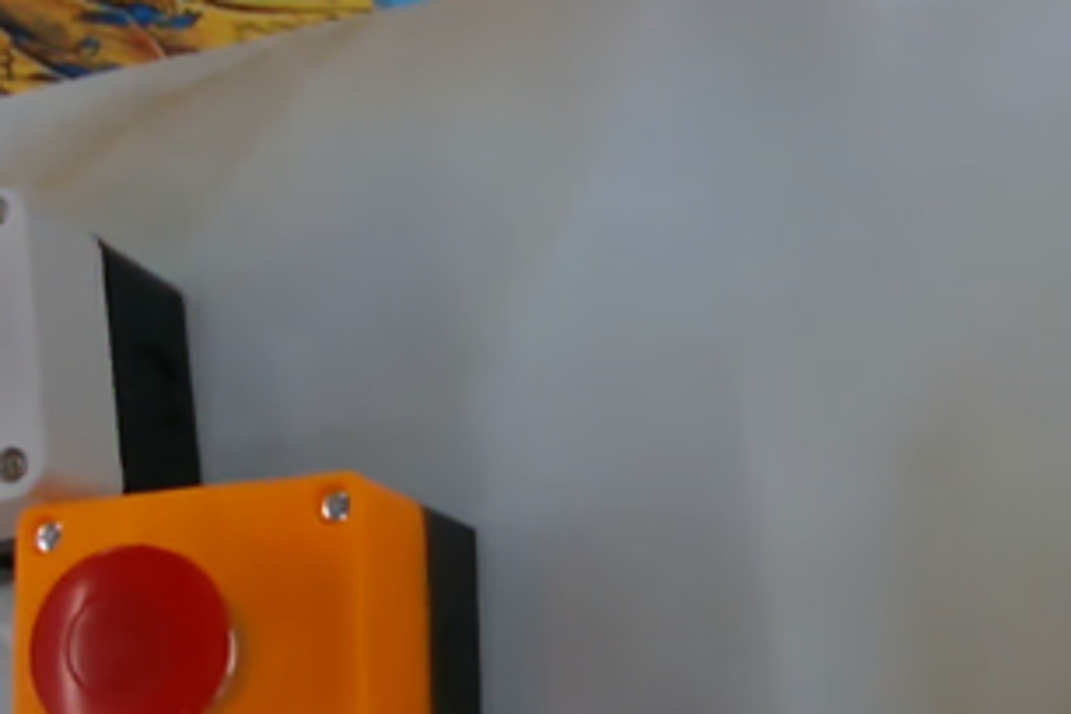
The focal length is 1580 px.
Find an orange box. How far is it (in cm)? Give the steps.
Position in the image: (246, 610)
Edge pixels: (17, 670), (478, 643)
Apparent size = sqrt((478 - 17)^2 + (670 - 643)^2) = 462 px
Physical size ≈ 10.1 cm
Depth = focal length * physical size / apparent size = 1580 * 10.1 / 462 = 34.5 cm
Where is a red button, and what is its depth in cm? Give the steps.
Position in the image: (131, 628)
Edge pixels: (33, 647), (229, 647)
Apparent size = 229 - 33 = 196 px
Physical size ≈ 4.0 cm
Depth = focal length * physical size / apparent size = 1580 * 4.0 / 196 = 32.2 cm
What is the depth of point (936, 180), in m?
0.381
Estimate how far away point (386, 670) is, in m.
0.330
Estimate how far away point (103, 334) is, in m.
0.370
